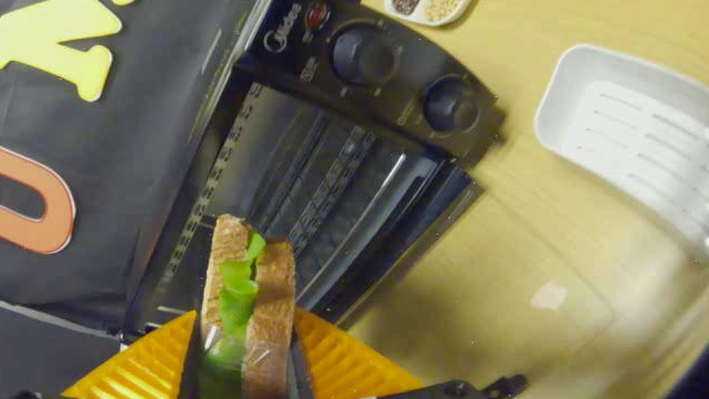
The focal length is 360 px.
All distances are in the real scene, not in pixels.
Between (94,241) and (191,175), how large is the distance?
27.16 inches

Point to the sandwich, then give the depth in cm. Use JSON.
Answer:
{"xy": [249, 293], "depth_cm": 11.1}

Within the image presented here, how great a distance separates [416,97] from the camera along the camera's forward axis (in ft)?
0.706

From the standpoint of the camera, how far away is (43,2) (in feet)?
1.149

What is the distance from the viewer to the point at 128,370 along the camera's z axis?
0.077m

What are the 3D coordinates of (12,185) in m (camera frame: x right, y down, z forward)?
(-0.731, -0.018, 0.507)

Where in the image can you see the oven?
(340, 138)

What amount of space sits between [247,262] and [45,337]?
3.787 feet

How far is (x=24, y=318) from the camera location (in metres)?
0.712

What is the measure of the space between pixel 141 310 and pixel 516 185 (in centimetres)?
31.5

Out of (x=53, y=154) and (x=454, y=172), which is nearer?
(x=454, y=172)

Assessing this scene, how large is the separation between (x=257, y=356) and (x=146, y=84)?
60.9 cm

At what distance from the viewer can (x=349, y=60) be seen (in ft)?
0.582

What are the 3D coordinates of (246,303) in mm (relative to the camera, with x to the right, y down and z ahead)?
(-34, 40, 111)

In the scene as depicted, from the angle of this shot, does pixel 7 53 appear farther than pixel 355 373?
Yes

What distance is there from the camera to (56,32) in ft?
1.291

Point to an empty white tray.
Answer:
(647,144)

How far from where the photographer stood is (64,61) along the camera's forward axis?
42.9cm

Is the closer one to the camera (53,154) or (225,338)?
(225,338)

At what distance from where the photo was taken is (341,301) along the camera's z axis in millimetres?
311
